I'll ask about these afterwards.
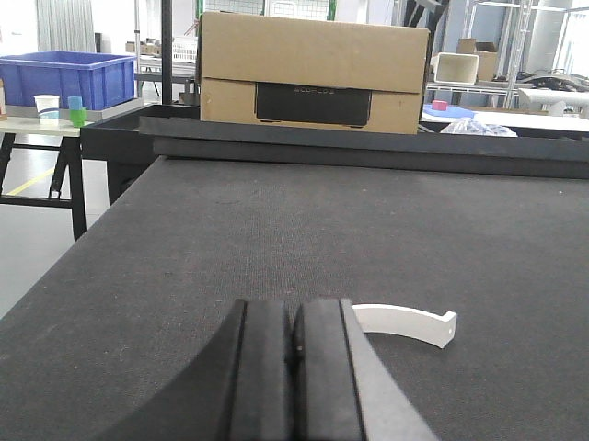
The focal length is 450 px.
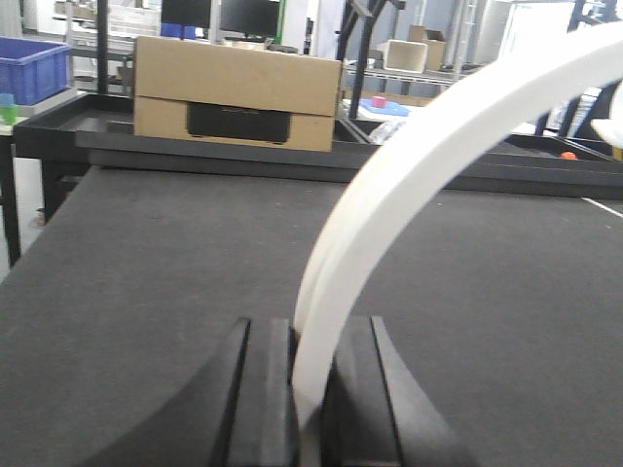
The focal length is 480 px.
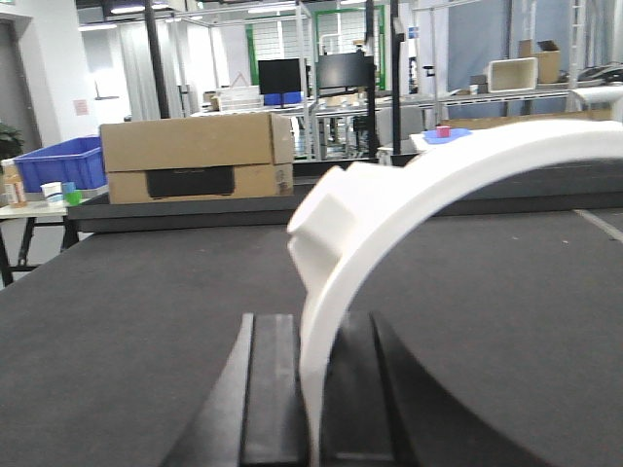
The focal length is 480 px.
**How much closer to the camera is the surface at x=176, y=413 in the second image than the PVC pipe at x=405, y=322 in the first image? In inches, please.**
12.3in.

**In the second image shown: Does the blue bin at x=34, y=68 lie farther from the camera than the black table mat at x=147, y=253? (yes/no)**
Yes.

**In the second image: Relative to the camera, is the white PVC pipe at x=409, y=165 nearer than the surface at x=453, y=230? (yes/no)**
Yes.

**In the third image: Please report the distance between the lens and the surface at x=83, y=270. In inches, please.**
40.7in.

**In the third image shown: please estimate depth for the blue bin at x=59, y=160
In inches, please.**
70.2in.

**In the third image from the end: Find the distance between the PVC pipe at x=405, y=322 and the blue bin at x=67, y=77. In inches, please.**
51.5in.

